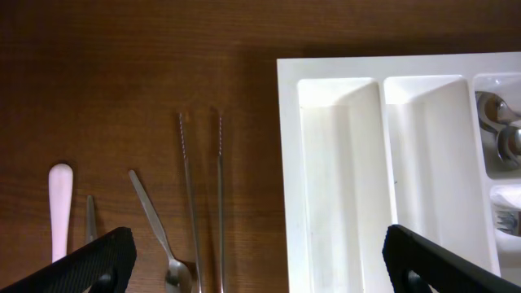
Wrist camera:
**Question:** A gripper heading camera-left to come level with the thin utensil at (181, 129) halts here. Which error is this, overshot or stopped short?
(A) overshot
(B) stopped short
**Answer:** B

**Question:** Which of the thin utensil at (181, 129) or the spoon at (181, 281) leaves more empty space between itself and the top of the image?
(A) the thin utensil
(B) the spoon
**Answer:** B

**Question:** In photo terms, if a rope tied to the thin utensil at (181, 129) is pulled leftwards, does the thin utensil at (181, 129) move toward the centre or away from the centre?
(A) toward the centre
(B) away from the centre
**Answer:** B

